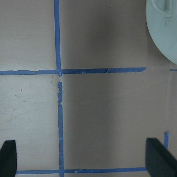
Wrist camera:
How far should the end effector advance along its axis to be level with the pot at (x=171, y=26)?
188 mm
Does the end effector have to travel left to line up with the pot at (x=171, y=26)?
No
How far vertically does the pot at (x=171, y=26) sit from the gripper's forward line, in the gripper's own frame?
Up by 103 mm
